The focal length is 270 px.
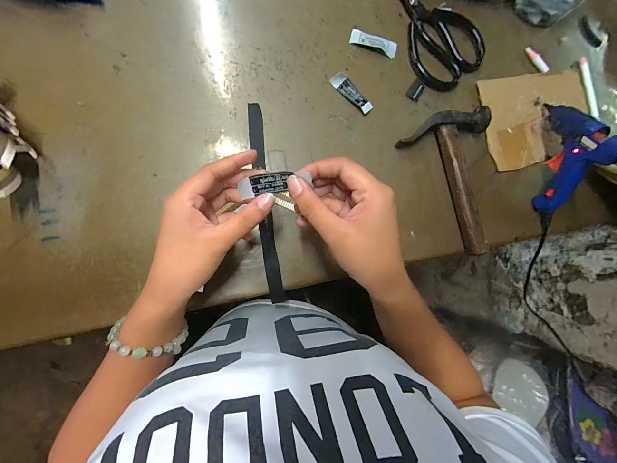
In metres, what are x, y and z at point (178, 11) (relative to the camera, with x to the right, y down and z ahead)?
(-0.155, -0.263, 0.325)

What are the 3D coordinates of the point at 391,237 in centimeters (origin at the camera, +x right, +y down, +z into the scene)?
(6.3, 0.5, 20.6)

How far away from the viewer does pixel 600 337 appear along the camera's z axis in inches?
15.43

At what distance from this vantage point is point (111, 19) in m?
0.314

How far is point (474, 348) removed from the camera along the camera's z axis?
647 millimetres

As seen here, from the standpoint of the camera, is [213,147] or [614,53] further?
[614,53]

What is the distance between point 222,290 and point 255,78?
0.845 feet

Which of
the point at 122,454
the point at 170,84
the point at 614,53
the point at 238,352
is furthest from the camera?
the point at 614,53

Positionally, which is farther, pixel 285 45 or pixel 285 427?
pixel 285 45

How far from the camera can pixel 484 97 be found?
1.225ft

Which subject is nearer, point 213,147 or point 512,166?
point 213,147

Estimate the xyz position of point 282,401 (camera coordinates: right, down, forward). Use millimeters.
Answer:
(-18, 117, 187)

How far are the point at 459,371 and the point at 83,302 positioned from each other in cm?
40.2

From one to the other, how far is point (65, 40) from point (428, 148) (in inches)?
17.45

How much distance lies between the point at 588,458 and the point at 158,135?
935mm

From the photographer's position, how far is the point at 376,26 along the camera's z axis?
363 mm

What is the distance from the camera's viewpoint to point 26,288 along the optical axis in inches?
11.35

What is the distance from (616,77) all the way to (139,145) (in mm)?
753

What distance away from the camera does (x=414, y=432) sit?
6.69 inches

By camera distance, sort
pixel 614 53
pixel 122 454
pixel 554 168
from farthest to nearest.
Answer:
pixel 614 53, pixel 554 168, pixel 122 454

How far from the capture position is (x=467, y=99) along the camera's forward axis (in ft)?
1.229

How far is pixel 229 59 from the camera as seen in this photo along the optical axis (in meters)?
0.331
